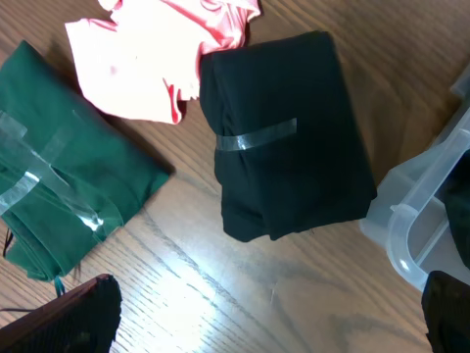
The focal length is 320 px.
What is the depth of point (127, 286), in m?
0.30
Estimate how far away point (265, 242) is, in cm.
30.9
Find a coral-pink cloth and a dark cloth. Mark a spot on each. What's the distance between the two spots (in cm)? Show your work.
Coral-pink cloth: pixel (137, 54), depth ≈ 29.0 cm
Dark cloth: pixel (296, 181), depth ≈ 26.7 cm
Difference in the image plane ≈ 18.5 cm
Depth difference = 29.0 - 26.7 = 2.3 cm
Distance = sqrt(difference in the image plane^2 + depth difference^2) = sqrt(18.5^2 + 2.3^2) = 18.6 cm
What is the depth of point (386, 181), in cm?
30.0
